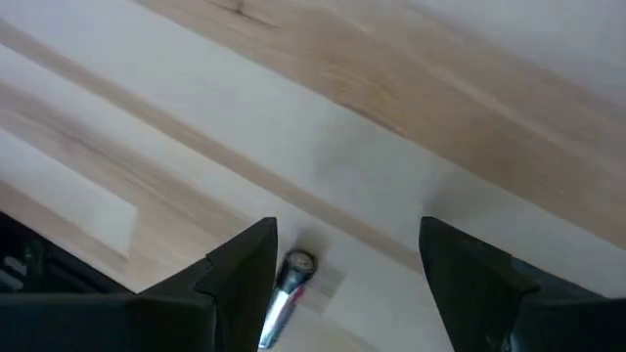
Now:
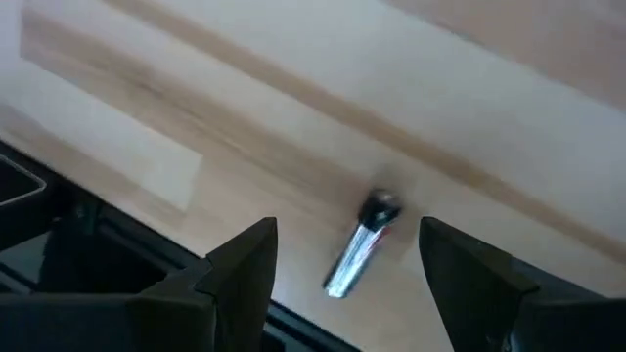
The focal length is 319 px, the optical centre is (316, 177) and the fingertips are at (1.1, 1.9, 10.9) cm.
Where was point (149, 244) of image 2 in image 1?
[96, 284]
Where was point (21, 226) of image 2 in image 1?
out of view
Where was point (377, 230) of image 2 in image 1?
[291, 292]
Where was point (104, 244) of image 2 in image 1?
[54, 283]
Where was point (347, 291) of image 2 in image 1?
[272, 343]
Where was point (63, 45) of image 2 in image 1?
out of view
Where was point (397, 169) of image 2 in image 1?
[314, 232]
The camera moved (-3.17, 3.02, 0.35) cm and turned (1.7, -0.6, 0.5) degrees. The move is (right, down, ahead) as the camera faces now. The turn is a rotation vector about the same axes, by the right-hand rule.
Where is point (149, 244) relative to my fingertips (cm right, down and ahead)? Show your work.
In image 1: (96, 284)
Lens distortion: small
Without the rotation = (96, 284) rotated by (-1.7, 0.6, -0.5) degrees = (100, 296)
Disparity in y = 296 − 244 = 52 px
Pixels from centre = 296 − 177 = 119 px
Depth = (focal length × move down − pixels from centre × move ahead) / disparity = (319 × 3.02 − 119 × 0.35) / 52 = (963.38 − 41.65) / 52 = 921.73 / 52 = 17.7 cm
Right of the camera ≈ -9.4 cm
Down from the camera ≈ 3.8 cm
Offset = (right, down, depth) − fingertips = (-9.4, 3.8, 17.7) − (1.1, 1.9, 10.9) = (-10.5, 1.9, 6.8) cm
Would the fingertips close on that exact spot? no
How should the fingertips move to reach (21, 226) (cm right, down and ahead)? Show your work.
In image 1: out of view, so can't triangulate
Depth ≈ 15.4 cm
Right of the camera ≈ -14.5 cm
Down from the camera ≈ 2.4 cm
Offset = (right, down, depth) − fingertips = (-14.5, 2.4, 15.4) − (1.1, 1.9, 10.9) = (-15.6, 0.5, 4.5) cm
Would the fingertips close on that exact spot? no
